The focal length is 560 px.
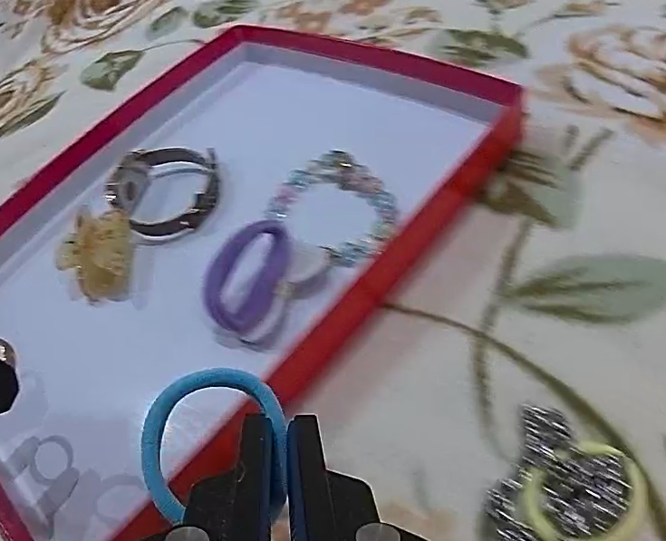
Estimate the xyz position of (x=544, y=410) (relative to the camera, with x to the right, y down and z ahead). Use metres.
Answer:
(0.070, 0.045, 0.170)

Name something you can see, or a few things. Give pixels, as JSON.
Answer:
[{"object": "yellow tie", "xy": [569, 492]}, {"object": "blue hair tie", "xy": [162, 412]}]

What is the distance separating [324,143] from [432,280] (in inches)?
4.25

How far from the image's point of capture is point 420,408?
0.183 meters

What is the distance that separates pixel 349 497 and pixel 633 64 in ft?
0.907

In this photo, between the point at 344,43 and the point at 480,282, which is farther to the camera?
the point at 344,43

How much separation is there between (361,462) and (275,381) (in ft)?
0.128

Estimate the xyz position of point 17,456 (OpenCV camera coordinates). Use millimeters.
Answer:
(-137, 82, 207)

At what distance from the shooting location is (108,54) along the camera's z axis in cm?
47.6

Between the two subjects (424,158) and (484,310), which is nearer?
(484,310)

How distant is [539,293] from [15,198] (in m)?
0.279

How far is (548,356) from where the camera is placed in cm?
18.3

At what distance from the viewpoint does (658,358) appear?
0.169 m

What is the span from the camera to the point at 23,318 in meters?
0.259

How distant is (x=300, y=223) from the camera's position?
255 mm

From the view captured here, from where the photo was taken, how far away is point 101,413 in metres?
0.213

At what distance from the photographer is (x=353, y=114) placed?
0.977ft

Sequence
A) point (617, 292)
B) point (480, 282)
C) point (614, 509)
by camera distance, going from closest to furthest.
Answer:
point (614, 509) < point (617, 292) < point (480, 282)
